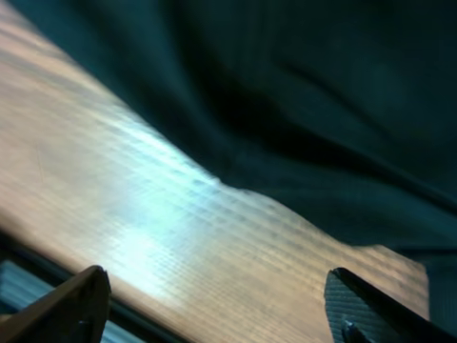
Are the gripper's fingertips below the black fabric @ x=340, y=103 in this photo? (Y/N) Y.
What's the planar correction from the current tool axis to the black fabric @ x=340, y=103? Shift 47 mm right and 45 mm up.
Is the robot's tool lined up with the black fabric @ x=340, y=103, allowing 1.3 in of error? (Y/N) N.
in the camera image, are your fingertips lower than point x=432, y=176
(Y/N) Y.
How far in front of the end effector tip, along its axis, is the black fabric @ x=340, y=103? 46 mm along the approach axis.
